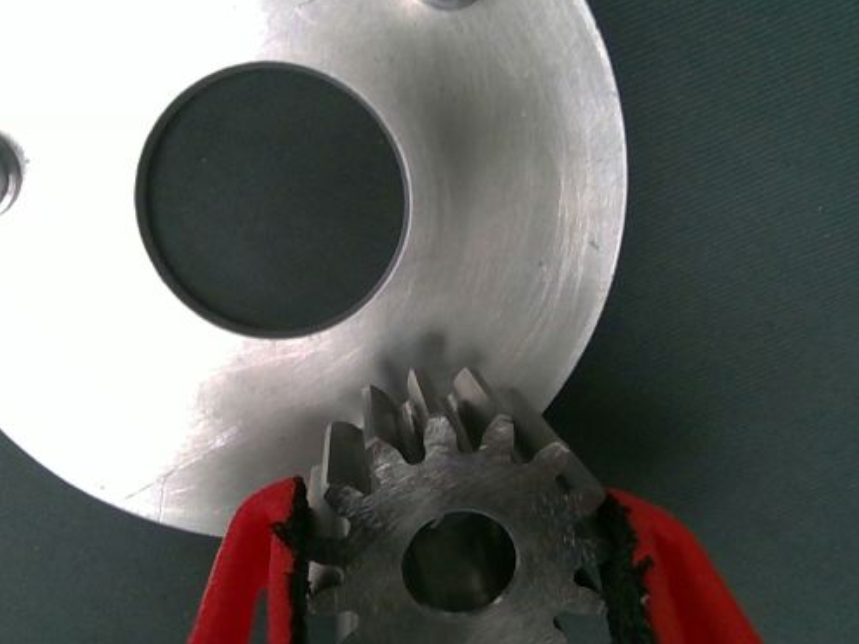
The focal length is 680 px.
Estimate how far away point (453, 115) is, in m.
0.120
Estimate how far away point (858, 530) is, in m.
0.161
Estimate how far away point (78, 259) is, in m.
0.119
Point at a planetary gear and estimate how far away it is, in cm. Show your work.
Pixel: (453, 556)
Opposite edges: (322, 536), (591, 532)
Span in pixels = √((591 − 322)² + (536 − 532)²) = 269 px
Real span ≈ 3.5 cm
Depth = focal length × real span / span in pixels = 680 × 3.5 / 269 = 8.8 cm
